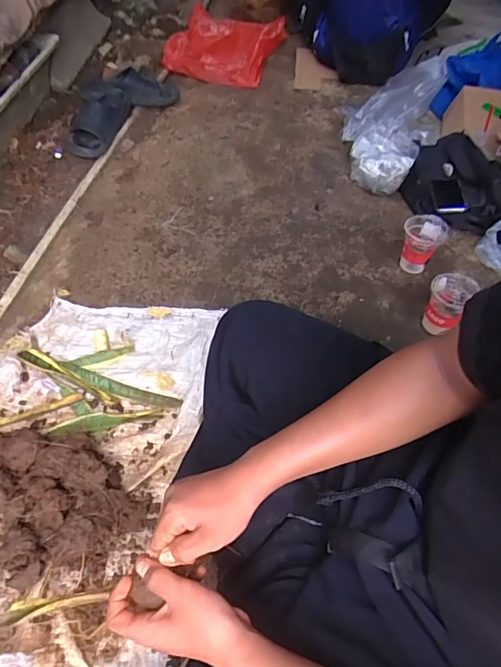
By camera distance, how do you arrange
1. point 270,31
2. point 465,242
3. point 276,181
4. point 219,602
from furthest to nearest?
point 270,31 → point 276,181 → point 465,242 → point 219,602

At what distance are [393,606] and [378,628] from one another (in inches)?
1.36

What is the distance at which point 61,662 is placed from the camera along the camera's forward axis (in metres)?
0.58

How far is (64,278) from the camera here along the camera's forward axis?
1037 millimetres

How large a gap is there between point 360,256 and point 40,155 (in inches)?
36.82

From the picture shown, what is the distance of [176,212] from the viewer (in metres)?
1.21

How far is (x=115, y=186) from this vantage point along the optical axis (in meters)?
1.27

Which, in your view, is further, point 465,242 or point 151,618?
point 465,242

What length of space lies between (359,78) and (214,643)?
2.01 meters

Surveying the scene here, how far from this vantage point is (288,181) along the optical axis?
1.36 meters

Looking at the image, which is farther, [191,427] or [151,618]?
[191,427]

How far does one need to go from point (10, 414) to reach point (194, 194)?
75.4cm

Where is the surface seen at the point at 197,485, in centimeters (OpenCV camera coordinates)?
(-5.3, 15.2, 45.3)

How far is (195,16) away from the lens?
1946 millimetres

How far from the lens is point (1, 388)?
0.84 metres

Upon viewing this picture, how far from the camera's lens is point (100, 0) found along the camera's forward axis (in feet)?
5.55

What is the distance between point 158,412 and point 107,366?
15.0 centimetres

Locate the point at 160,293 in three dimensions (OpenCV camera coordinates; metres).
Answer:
(-0.201, -0.089, 1.020)

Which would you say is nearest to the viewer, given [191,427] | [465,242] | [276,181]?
[191,427]

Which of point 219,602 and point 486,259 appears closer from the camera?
point 219,602

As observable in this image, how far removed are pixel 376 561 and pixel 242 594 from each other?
0.17m

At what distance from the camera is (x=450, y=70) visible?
1578 mm

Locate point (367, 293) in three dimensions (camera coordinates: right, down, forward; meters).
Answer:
(0.269, -0.092, 1.043)
